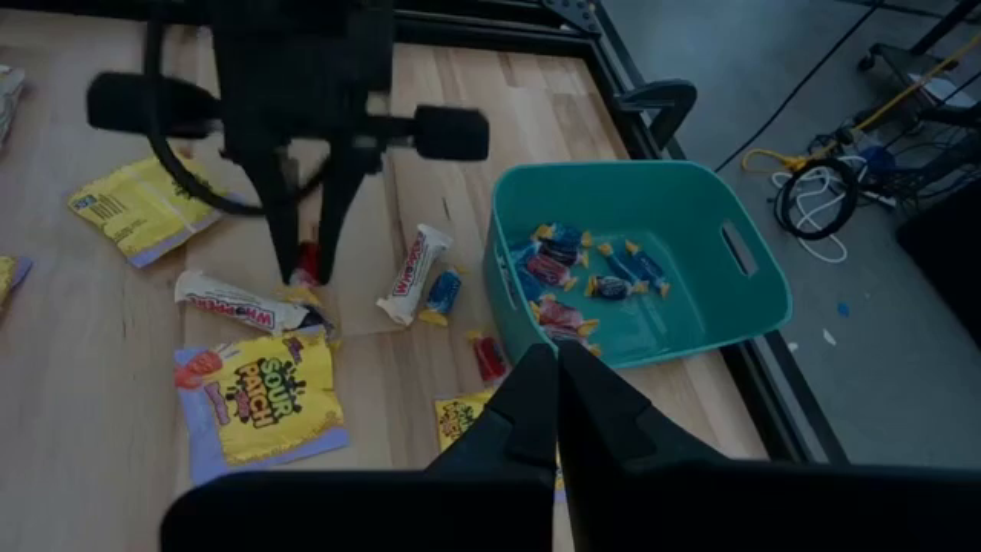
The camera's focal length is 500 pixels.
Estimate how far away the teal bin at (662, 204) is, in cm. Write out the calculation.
Physical size ~ 15.5 cm
Edges: (632, 161), (639, 364)
Size in the image = sqrt((639 - 632)**2 + (364 - 161)**2) = 203 px
Distance = focal length * physical size / size in the image = 500 * 15.5 / 203 = 38.2 cm
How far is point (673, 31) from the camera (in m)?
2.39
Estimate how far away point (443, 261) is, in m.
0.38
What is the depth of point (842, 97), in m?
2.49
